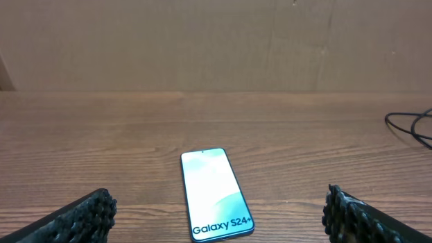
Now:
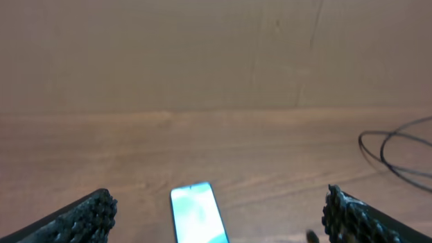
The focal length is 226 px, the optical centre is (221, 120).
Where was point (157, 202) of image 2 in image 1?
[167, 164]
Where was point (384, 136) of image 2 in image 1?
[414, 116]
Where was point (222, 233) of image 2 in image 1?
[237, 193]
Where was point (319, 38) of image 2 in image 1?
[338, 15]
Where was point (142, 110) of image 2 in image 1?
[155, 89]
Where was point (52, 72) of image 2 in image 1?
[69, 46]
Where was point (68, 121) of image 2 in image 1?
[81, 97]
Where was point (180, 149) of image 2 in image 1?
[193, 121]
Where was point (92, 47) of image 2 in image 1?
[109, 21]
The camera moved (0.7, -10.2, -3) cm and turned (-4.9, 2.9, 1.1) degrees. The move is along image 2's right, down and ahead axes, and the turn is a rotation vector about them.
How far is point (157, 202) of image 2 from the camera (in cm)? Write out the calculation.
Same point in image 1: (167, 164)
Lens distortion: small
Without the rotation = (167, 164) rotated by (4.9, -2.9, -1.1) degrees = (156, 146)
Shift in y = 146 - 202 = -56 px
Pixels from centre = 146 - 120 = 26 px
Depth = (focal length · move down - pixels from centre · move ahead) / shift = (226 · (-10.2) - 26 · (-3)) / (-56) = (-2305.2 - (-78)) / (-56) = -2227.2 / (-56) = 39.8 cm
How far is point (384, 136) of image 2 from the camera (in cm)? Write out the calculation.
Same point in image 1: (414, 116)
Lens distortion: small
Without the rotation = (414, 116) rotated by (4.9, -2.9, -1.1) degrees = (396, 94)
Shift in y = 94 - 136 = -42 px
Pixels from centre = 94 - 120 = -26 px
Depth = (focal length · move down - pixels from centre · move ahead) / shift = (226 · (-10.2) - (-26) · (-3)) / (-42) = (-2305.2 - 78) / (-42) = -2383.2 / (-42) = 56.7 cm
